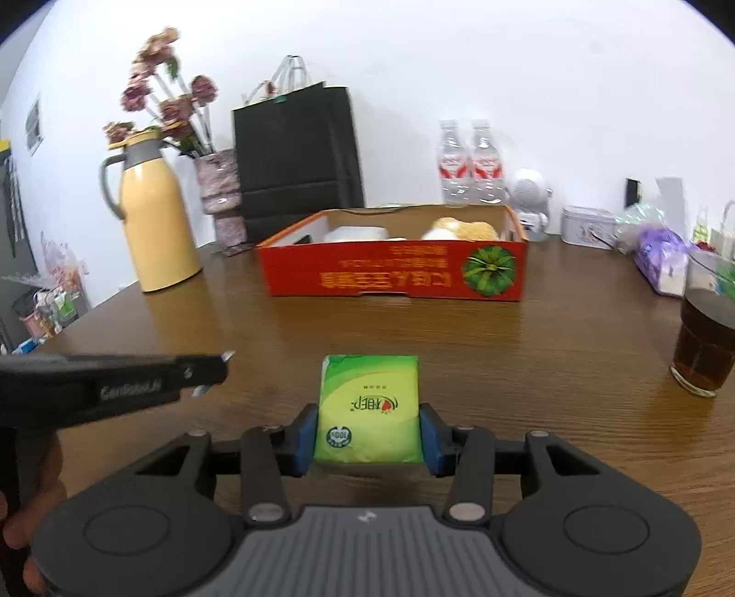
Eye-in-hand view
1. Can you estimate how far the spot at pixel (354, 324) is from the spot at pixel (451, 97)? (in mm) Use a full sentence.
A straight line from the spot at pixel (451, 97) to the spot at pixel (354, 324) would be 517 mm long.
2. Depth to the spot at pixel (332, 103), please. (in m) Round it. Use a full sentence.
The range from the camera to the spot at pixel (332, 103) is 0.54 m.
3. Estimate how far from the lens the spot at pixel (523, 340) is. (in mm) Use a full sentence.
From the lens, the spot at pixel (523, 340) is about 295 mm away.
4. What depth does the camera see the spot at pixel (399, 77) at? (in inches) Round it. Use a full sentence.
From the lens, the spot at pixel (399, 77) is about 22 in away.
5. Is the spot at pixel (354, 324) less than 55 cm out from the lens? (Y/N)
Y.
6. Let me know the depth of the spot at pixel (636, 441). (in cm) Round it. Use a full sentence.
The spot at pixel (636, 441) has a depth from the camera of 17 cm.
